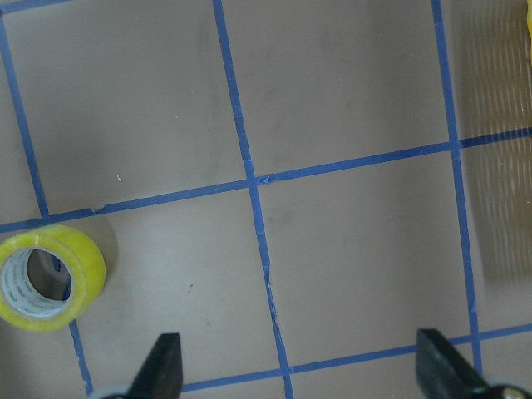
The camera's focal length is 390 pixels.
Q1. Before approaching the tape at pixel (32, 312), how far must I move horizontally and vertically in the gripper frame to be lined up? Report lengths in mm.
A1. left: 278 / down: 94

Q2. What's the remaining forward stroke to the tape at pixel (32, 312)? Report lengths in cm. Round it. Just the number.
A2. 26

